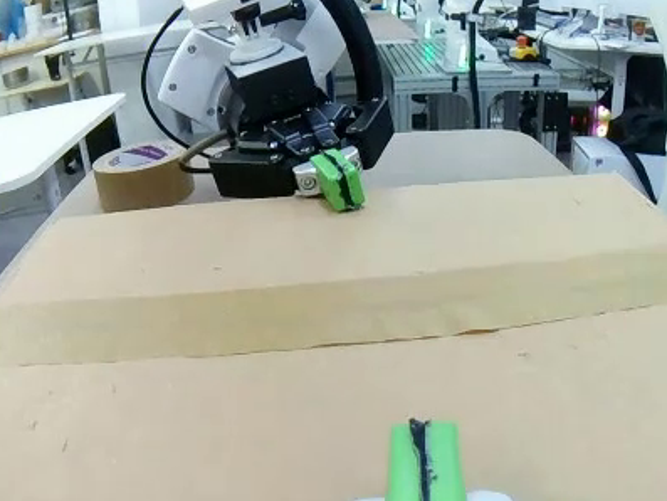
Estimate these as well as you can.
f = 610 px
Determine whether the box at (350, 347) is positioned at a distance of less than 84 mm from the camera. Answer yes or no.
no
Check whether pixel (609, 162) lies at a greater depth than pixel (37, 422). Answer yes or no.
yes
From this vantage point, how far off is pixel (4, 399)? Answer in mm.
190
What's the distance from my viewpoint to pixel (165, 177)? Answer in mm.
626
Could you tell me how far apart pixel (400, 305) and the box at (350, 347) really are? Answer in mm.
35
Check whether pixel (400, 305) lies at a greater depth than pixel (291, 202). Answer yes or no.
no
How far off is pixel (303, 64) from whoever took this picture? Answer in mm.
407
Taking depth into account, what's the distance between pixel (609, 162) and pixel (4, 399)? Answer in mm.
2037
